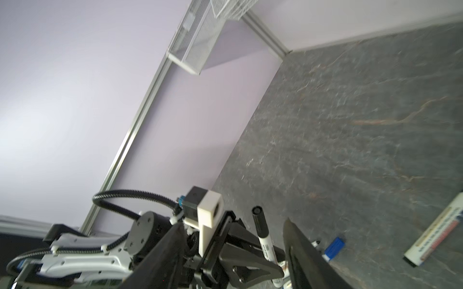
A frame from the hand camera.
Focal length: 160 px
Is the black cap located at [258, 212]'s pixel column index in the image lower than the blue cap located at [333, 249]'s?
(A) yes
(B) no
A
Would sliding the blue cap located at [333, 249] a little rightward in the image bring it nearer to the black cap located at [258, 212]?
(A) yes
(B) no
B
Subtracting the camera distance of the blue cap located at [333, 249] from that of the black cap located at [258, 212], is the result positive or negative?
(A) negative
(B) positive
A
